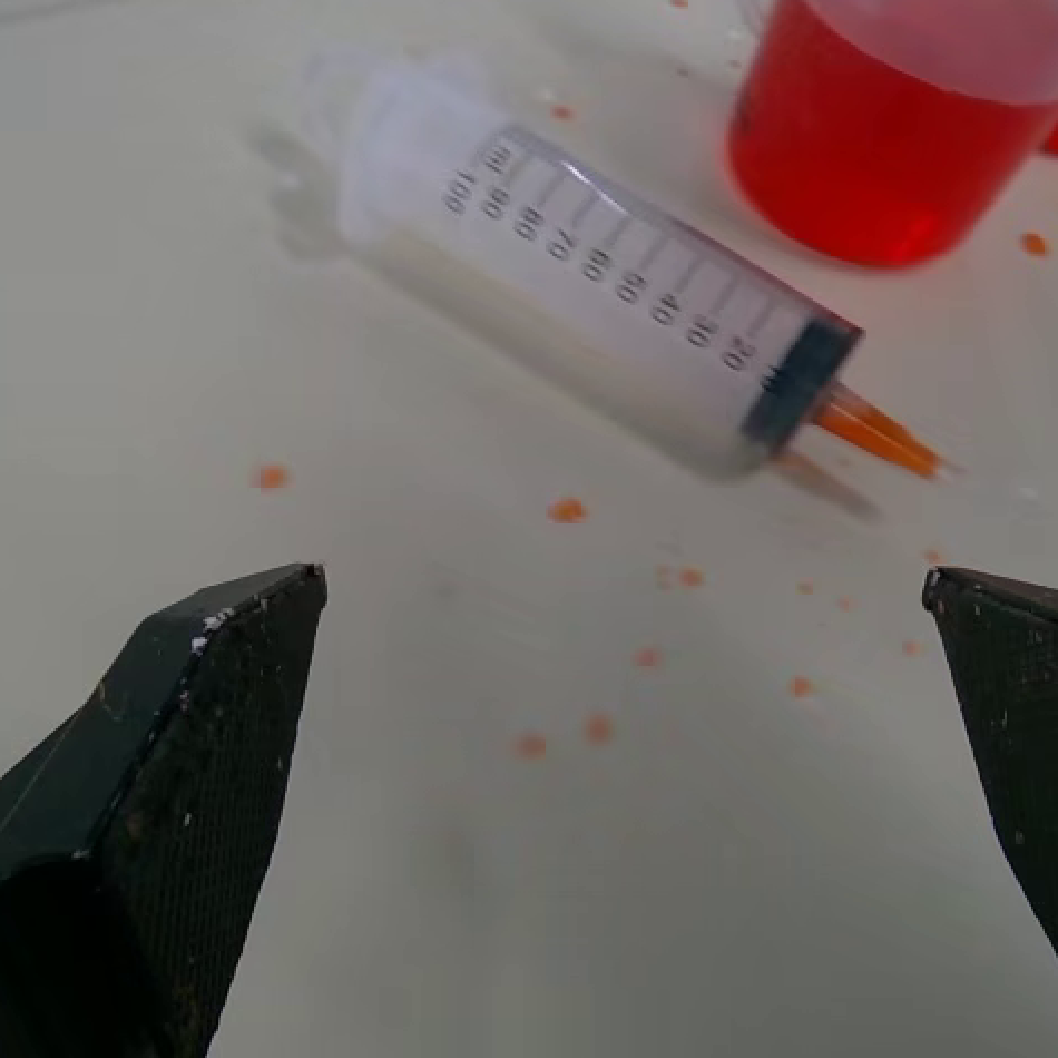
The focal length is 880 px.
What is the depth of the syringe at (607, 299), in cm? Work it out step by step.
Actual size ≈ 4.6 cm
Endpoints: (557, 379), (663, 211)
Apparent size = √((663 − 557)² + (379 − 211)²) = 199 px
Depth = focal length × actual size ÷ apparent size = 880 × 4.6 ÷ 199 = 20.3 cm
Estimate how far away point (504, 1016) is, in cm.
11.3
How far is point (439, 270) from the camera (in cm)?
21.5
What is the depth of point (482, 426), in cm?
19.2
